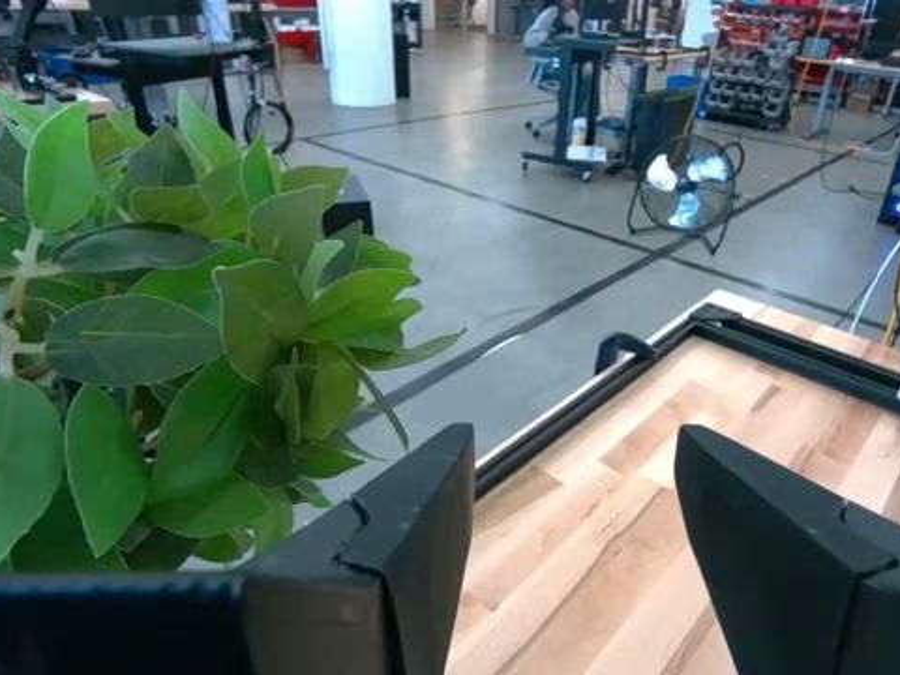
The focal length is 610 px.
am I lined up on the leafy plant to within 4 cm
Answer in JSON.
=> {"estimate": false}
How far forward along the gripper's axis does the leafy plant sit relative to the gripper's fingertips? (in cm) No need to be exact. Answer in JSON.
=> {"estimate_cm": 4}
